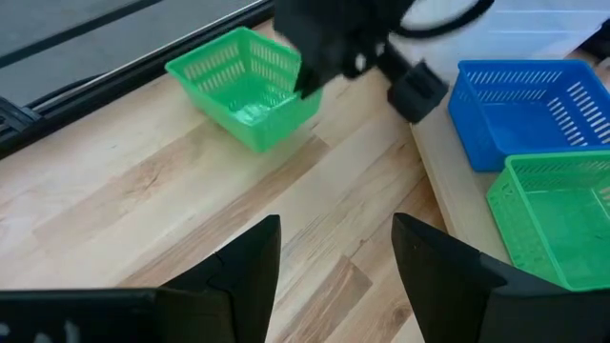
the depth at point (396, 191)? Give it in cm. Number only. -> 35.4
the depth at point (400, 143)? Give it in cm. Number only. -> 38.7
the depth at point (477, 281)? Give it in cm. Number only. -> 6.1
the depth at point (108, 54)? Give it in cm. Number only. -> 152.5
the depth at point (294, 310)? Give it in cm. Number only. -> 28.3
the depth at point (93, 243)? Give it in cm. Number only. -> 29.0
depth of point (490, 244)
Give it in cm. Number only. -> 28.7
